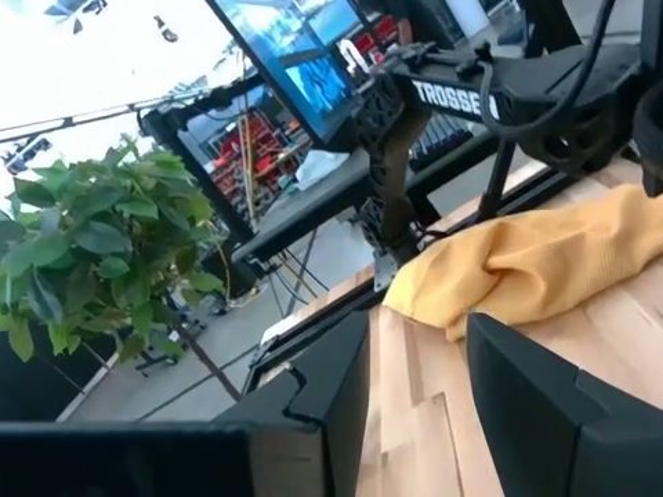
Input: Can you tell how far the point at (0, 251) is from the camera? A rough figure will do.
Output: around 21 cm
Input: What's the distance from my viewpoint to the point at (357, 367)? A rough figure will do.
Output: around 8 cm
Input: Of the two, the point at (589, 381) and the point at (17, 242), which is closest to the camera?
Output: the point at (589, 381)
